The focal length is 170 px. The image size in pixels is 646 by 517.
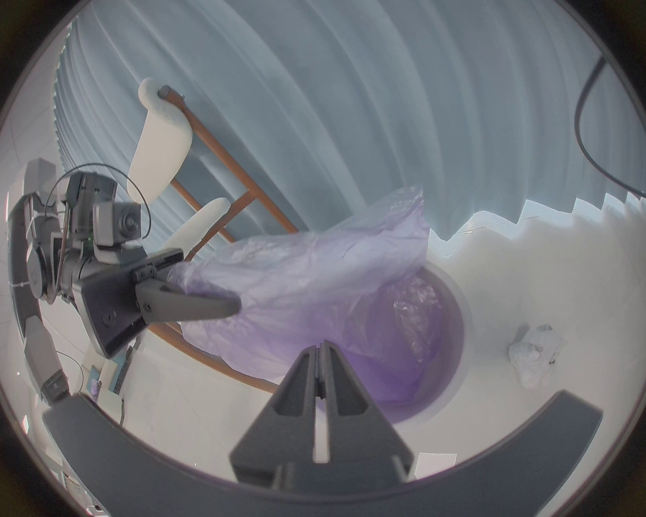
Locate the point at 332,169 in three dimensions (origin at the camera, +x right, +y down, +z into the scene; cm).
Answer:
(2.5, -22.1, 40.3)

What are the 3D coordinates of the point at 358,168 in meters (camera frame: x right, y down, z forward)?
(0.089, -0.225, 0.400)

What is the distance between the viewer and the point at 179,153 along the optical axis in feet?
1.15

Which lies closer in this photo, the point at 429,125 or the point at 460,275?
the point at 429,125

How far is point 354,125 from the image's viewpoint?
326mm

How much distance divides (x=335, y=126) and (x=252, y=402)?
0.74m

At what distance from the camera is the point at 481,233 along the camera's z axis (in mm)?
393

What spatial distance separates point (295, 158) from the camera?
1.410 ft

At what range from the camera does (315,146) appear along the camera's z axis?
0.37 meters

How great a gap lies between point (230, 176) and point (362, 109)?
0.39 metres

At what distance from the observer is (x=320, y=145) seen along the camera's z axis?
36.4 centimetres

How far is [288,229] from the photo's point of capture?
0.52 meters

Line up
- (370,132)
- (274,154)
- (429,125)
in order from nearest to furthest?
(429,125) → (370,132) → (274,154)

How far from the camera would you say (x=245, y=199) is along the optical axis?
43.3 centimetres

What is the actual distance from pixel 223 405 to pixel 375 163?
84.9 cm

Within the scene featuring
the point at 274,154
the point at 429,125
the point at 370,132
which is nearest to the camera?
the point at 429,125

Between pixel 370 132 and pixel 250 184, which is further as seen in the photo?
pixel 250 184

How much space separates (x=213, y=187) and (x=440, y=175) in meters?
0.65

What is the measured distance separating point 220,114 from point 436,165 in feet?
1.71

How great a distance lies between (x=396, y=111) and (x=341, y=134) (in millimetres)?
131

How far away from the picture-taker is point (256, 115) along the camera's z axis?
0.34m

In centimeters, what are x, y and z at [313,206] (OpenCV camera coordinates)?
(-3.0, -16.1, 51.6)
